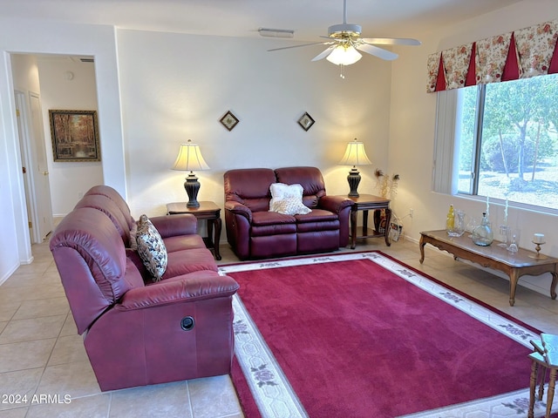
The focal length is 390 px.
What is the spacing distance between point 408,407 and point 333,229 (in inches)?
113

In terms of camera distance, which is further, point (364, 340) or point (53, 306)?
point (53, 306)

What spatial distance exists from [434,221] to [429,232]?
2.36ft

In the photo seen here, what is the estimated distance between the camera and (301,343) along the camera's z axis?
2814 millimetres

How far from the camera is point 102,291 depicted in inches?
83.0

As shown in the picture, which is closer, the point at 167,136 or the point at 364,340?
the point at 364,340

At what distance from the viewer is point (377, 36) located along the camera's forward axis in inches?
198

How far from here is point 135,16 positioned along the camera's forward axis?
4160 millimetres

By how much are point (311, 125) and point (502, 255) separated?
9.83 ft

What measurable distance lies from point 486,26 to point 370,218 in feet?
9.59

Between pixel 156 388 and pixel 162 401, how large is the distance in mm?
130

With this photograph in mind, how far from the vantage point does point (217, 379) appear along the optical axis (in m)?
2.41

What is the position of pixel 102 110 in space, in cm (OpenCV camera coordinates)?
(-207, -116, 462)

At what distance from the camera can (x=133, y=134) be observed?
489 centimetres

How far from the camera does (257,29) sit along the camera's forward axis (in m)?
4.68

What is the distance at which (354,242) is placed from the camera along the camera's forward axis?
16.9 ft

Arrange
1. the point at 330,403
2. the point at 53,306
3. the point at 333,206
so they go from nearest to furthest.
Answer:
the point at 330,403 → the point at 53,306 → the point at 333,206

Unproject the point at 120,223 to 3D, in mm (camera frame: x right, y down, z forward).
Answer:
(-1223, 111, 3051)

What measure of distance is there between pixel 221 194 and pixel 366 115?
7.91 ft

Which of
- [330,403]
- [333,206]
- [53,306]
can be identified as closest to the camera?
[330,403]

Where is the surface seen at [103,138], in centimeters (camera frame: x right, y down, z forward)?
(-207, -83, 464)

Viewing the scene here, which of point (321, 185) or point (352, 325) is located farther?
point (321, 185)

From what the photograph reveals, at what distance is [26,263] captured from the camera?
4.54 meters
